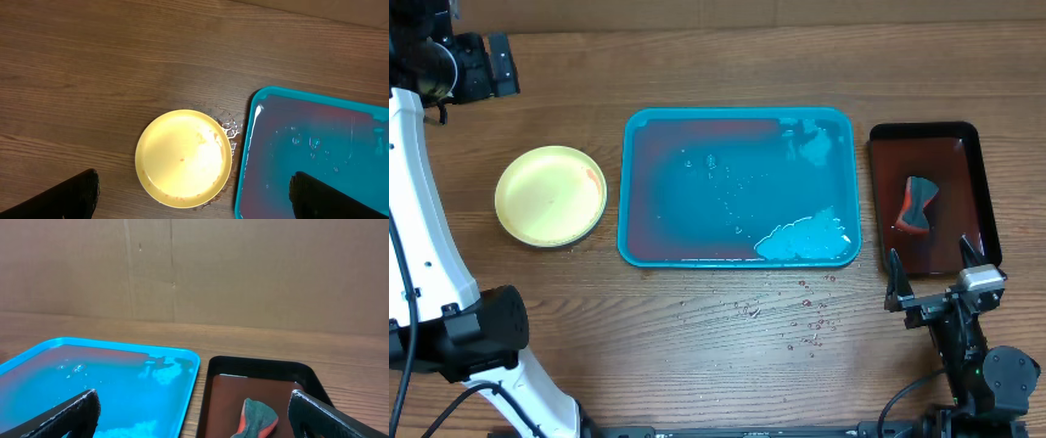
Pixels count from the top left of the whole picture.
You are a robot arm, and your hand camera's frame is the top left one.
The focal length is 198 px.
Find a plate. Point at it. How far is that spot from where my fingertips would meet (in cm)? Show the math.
Where the fingertips would meet: at (194, 180), depth ≈ 9.5 cm
Plate: at (184, 156), depth ≈ 40.1 cm
Forward = object depth − fingertip depth = 40.1 − 9.5 = 30.6 cm
Right of the fingertips ≈ -2.2 cm
Down from the fingertips ≈ 6.0 cm
Total distance = √(forward² + right² + down²) = √(30.6² + (-2.2)² + 6.0²) = 31.3 cm
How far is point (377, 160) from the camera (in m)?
0.430
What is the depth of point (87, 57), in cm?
41.9
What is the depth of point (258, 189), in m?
0.408
